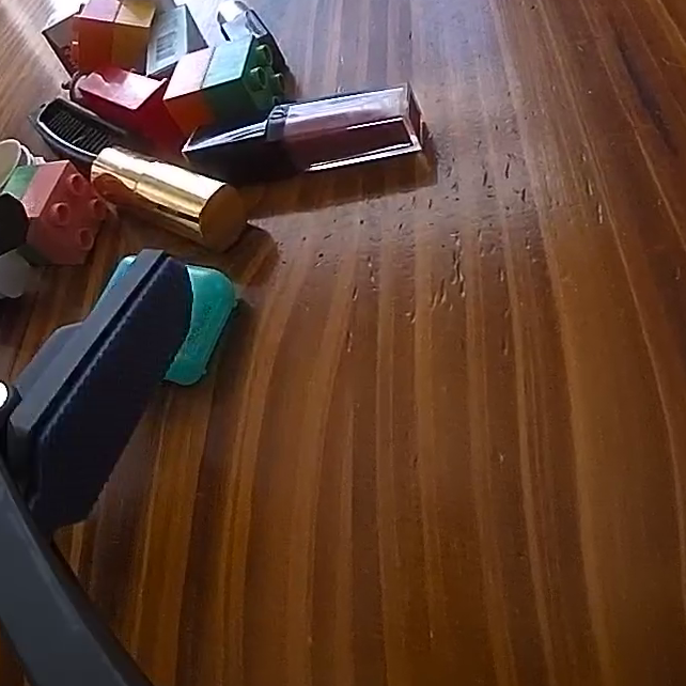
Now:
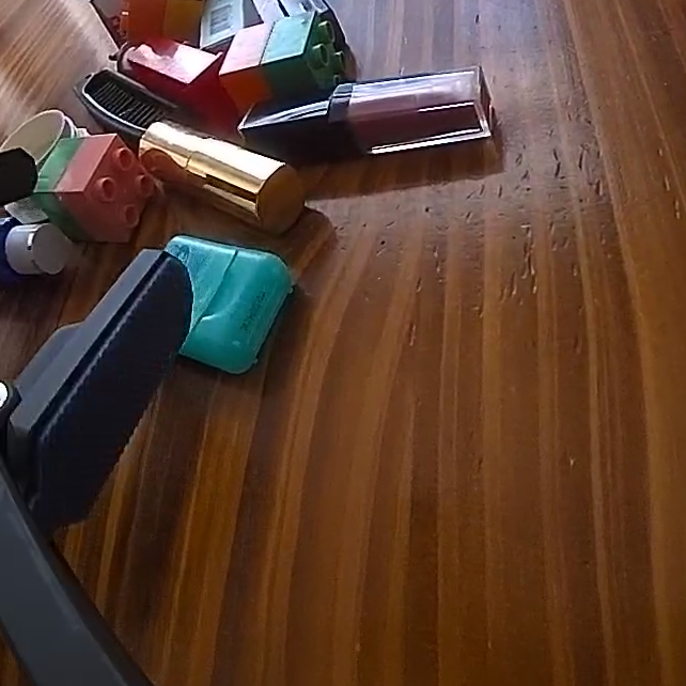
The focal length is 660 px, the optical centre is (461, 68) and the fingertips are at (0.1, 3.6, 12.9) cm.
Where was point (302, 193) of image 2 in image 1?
[244, 212]
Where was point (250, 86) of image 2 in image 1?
[193, 110]
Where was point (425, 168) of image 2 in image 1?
[360, 183]
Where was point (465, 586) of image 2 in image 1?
[406, 578]
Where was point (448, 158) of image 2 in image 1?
[381, 173]
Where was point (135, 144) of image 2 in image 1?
[87, 170]
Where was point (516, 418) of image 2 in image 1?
[448, 417]
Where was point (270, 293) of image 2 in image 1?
[216, 307]
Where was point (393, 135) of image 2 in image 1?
[329, 152]
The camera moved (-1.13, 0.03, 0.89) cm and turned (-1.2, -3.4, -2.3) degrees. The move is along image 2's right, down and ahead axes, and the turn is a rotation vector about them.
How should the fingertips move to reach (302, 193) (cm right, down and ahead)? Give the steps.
In image 1: (244, 212)
Lens distortion: too large to triangulate
Estimated depth ≈ 21.8 cm
Right of the camera ≈ -5.4 cm
Down from the camera ≈ 4.3 cm
From the fingertips = (right, down, depth) - fingertips = (-5.4, 4.3, 21.8) - (0.1, 3.6, 12.9) = (-5.5, 0.7, 8.9) cm
Between the fingers? no
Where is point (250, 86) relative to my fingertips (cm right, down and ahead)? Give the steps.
In image 1: (193, 110)
Lens distortion: too large to triangulate
Estimated depth ≈ 24.8 cm
Right of the camera ≈ -8.2 cm
Down from the camera ≈ 0.7 cm
From the fingertips = (right, down, depth) - fingertips = (-8.2, 0.7, 24.8) - (0.1, 3.6, 12.9) = (-8.3, -2.9, 11.9) cm
Between the fingers? no
